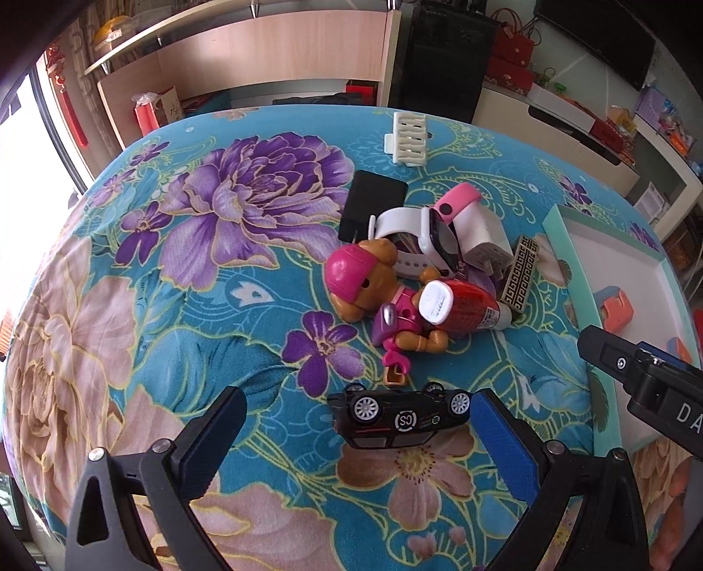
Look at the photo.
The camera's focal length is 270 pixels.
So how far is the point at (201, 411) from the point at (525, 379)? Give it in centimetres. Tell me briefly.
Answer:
I get 20 centimetres.
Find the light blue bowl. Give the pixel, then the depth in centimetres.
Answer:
No light blue bowl in view, so I can't say.
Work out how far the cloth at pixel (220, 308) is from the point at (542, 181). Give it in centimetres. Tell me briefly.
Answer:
38 centimetres or so.
